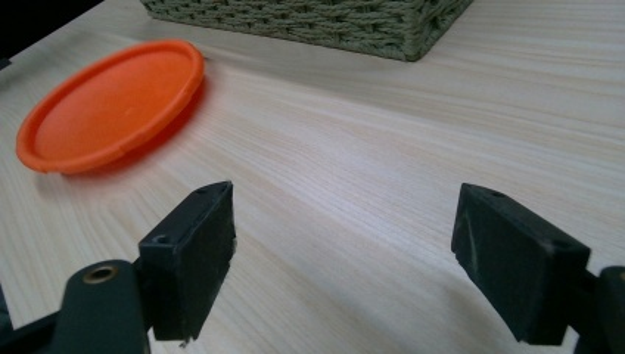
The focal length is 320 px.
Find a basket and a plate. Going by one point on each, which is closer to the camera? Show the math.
Basket: pixel (332, 22), depth ≈ 21.7 cm
Plate: pixel (111, 106), depth ≈ 26.8 cm
Compare the depths: 21.7 < 26.8
Closer to the camera: basket
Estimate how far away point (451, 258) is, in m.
0.121
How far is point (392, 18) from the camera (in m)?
0.184
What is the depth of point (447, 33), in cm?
20.6
